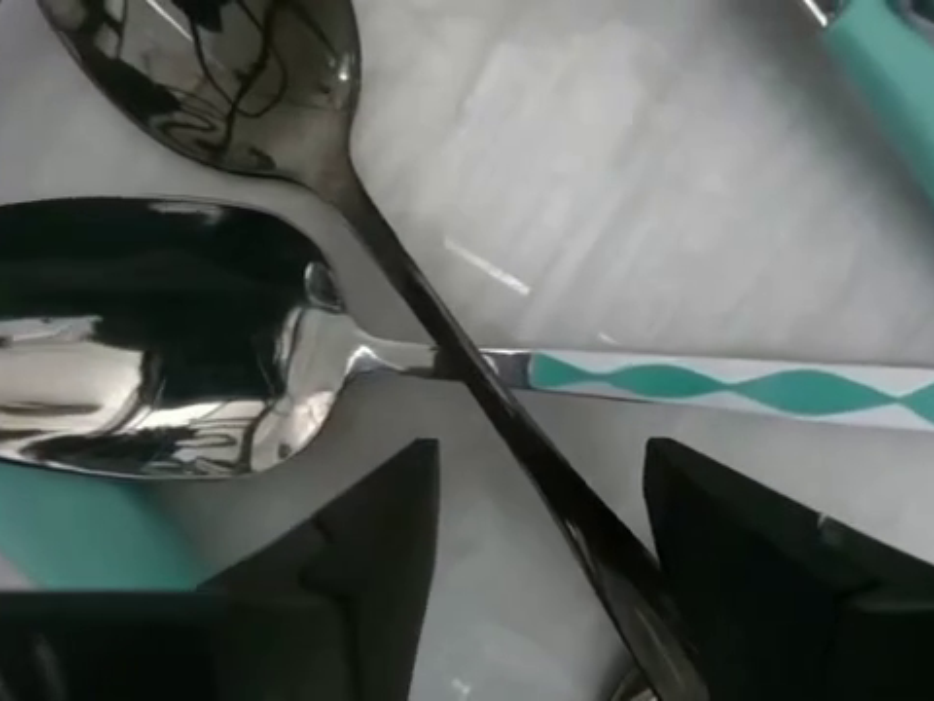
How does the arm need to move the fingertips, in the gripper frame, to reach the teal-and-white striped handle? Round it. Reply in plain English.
4 cm right, 1 cm up and 1 cm forward from the fingertips.
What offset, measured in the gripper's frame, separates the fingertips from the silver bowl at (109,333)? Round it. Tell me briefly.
Should be 6 cm left, 3 cm up and 2 cm back.
